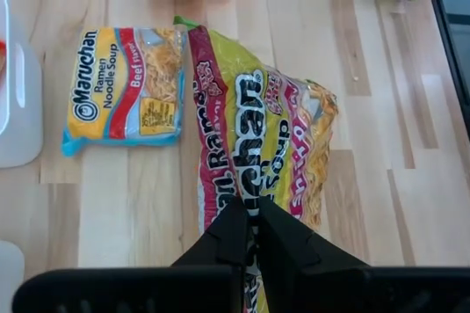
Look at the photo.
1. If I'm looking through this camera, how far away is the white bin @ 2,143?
216 mm
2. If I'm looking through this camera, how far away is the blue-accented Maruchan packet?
275 mm
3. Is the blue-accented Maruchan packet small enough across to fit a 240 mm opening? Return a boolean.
True
